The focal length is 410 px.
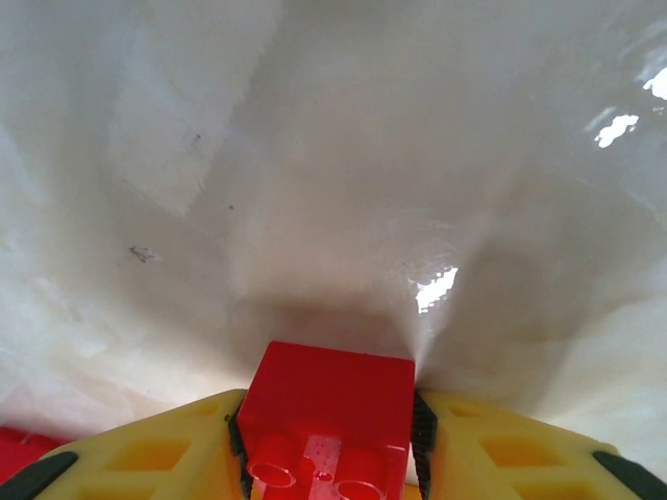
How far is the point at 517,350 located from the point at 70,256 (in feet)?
0.30

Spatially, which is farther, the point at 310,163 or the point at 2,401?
the point at 2,401

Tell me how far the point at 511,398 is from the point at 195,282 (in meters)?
0.07

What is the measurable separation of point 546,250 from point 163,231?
2.63 inches

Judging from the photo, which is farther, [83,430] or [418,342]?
[83,430]

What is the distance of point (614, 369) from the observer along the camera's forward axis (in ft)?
0.24

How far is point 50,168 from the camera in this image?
0.243ft

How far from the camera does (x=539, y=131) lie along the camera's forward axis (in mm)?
53

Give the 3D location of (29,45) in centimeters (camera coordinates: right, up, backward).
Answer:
(-4.6, 3.1, -6.1)

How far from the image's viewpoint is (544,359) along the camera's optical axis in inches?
2.98

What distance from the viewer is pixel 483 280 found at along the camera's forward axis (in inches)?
2.69

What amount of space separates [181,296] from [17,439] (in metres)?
0.12

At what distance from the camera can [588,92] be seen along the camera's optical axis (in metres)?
0.05

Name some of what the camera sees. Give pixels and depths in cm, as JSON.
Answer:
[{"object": "red lego", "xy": [328, 406], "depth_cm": 7.7}]

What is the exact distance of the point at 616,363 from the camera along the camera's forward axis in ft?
0.24

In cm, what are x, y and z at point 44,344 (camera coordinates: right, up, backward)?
(-7.9, -2.5, -11.1)

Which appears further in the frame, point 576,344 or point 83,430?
point 83,430

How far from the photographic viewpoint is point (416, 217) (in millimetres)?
64
